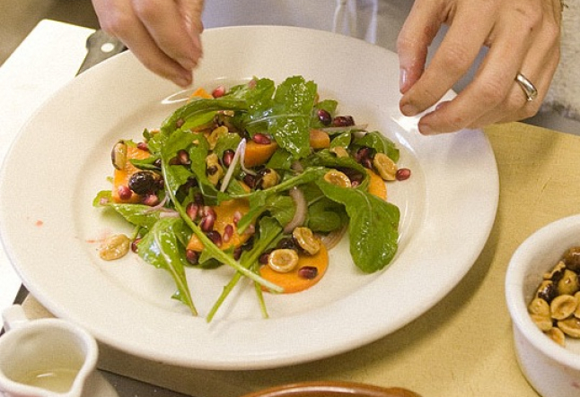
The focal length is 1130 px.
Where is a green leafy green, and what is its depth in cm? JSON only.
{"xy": [168, 255], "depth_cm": 63.7}
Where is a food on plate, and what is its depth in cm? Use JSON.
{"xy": [258, 189], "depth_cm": 68.6}
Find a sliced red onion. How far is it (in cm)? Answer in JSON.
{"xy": [297, 211], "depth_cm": 67.5}
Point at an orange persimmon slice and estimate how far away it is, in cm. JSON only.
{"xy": [294, 275], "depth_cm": 64.8}
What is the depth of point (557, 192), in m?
0.708
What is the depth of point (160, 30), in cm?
62.4
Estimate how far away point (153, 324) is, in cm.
60.8
